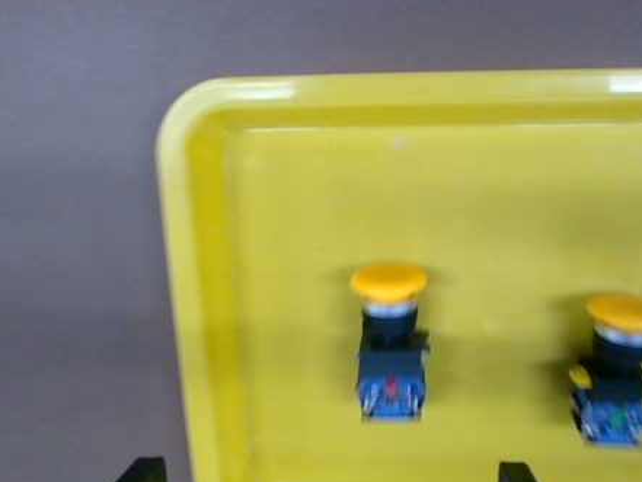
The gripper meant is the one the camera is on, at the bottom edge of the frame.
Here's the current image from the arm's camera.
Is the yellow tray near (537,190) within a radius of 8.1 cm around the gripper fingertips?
no
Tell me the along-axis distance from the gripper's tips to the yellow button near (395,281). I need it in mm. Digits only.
127
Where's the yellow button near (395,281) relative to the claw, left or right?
right
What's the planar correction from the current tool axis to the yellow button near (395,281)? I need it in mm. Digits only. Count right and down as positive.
[22, -39]
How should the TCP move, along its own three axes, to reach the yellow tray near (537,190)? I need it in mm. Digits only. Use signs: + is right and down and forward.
[97, -85, 141]
